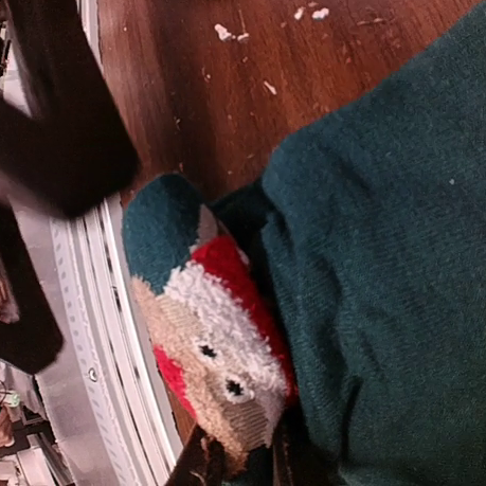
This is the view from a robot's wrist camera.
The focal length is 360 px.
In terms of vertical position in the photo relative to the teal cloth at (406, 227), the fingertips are further down.
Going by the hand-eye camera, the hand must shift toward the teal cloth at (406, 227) up.
